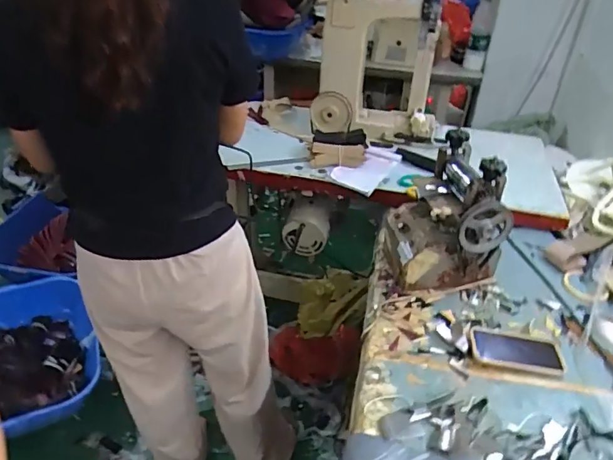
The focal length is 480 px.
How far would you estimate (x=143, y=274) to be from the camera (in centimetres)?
80.6

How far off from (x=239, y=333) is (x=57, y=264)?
1.203 meters

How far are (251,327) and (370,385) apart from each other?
292mm

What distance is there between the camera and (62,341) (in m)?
1.655

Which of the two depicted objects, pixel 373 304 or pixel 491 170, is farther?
pixel 373 304

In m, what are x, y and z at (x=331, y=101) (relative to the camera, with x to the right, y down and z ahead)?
(0.069, -0.348, 1.306)

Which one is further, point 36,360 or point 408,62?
point 408,62

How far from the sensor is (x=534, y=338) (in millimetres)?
877

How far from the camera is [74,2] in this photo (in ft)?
1.612

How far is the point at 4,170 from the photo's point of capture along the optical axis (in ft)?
6.961

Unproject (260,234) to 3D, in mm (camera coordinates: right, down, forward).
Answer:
(-221, 20, 2303)

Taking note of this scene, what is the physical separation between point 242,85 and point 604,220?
836 millimetres

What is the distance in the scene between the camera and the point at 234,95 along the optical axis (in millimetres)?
695

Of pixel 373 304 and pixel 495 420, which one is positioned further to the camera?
pixel 373 304

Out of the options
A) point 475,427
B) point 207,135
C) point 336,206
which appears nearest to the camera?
point 207,135

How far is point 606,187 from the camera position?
117.6 cm

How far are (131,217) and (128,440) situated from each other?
100.4 centimetres

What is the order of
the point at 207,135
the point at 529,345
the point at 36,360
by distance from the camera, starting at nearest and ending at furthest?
1. the point at 207,135
2. the point at 529,345
3. the point at 36,360

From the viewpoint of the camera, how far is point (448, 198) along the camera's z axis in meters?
0.922

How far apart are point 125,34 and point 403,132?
0.955 metres

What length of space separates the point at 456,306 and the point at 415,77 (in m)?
0.742

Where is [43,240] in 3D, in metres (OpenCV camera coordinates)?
(-1.023, 0.040, 1.870)

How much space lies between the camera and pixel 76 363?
59.94 inches
